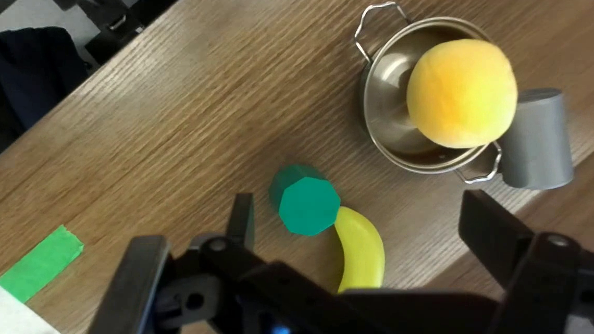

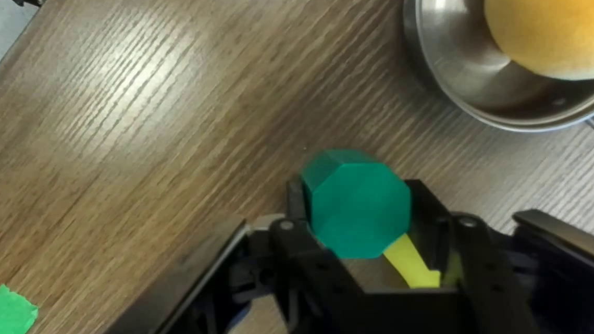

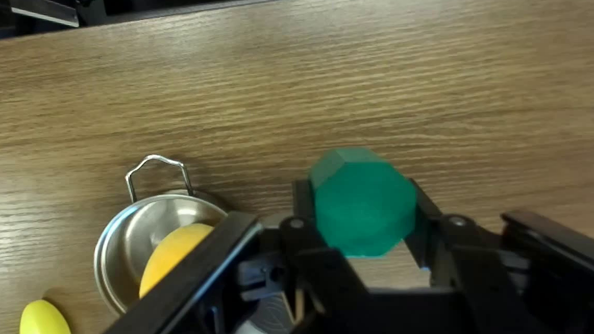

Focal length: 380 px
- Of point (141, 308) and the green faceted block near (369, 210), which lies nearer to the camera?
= point (141, 308)
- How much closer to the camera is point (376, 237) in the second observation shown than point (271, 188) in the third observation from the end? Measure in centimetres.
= 13
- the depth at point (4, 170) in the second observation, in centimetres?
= 18
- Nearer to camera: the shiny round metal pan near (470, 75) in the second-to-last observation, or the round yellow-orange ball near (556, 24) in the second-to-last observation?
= round yellow-orange ball
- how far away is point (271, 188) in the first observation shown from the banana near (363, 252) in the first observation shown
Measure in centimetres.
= 8
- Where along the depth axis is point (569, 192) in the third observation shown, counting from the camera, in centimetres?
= 27
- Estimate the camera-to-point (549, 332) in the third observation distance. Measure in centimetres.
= 8
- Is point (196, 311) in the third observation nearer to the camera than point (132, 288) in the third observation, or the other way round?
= point (196, 311) in the third observation
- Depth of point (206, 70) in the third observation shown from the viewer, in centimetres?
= 24
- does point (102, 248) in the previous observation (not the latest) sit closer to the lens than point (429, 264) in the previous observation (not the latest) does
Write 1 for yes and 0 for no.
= 0
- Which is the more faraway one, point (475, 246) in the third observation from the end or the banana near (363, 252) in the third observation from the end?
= banana near (363, 252) in the third observation from the end
